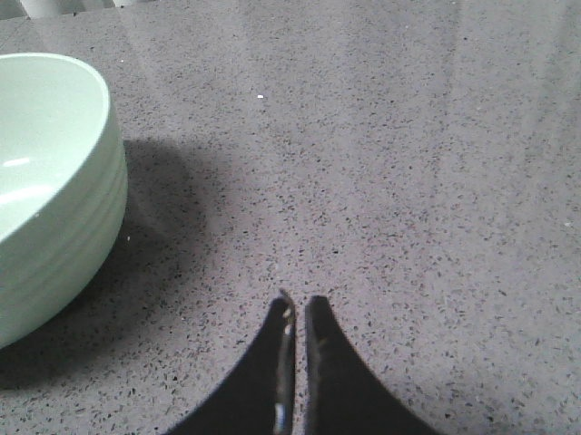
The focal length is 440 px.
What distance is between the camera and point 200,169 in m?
0.333

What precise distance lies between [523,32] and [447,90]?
11.1 cm

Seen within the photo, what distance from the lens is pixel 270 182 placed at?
31.2cm

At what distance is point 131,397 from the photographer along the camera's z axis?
0.219 metres

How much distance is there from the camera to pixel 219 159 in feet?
1.108

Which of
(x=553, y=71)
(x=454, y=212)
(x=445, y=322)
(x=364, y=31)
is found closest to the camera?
(x=445, y=322)

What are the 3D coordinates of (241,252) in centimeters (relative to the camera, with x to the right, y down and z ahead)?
(-3.2, 2.7, 27.2)

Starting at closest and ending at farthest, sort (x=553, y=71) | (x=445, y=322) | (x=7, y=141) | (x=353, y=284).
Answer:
(x=445, y=322), (x=353, y=284), (x=7, y=141), (x=553, y=71)

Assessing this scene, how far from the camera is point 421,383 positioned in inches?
8.02

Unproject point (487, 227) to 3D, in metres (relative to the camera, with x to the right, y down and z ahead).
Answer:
(0.112, 0.012, 0.259)

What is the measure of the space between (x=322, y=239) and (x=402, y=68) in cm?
19.8

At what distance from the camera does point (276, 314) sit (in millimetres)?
101

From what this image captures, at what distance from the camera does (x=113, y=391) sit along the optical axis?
0.222 metres

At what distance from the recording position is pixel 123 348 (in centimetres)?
23.8

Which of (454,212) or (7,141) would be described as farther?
(7,141)

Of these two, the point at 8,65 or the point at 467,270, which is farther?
the point at 8,65

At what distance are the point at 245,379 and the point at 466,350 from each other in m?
0.166

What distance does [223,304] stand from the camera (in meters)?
0.248

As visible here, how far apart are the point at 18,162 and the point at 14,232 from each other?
0.174 m

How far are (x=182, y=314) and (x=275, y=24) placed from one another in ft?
1.152

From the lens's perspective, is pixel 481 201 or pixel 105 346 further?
pixel 481 201

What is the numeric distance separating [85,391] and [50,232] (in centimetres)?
9.2

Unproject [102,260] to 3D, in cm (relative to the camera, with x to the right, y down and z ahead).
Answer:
(-10.2, 2.8, 23.8)
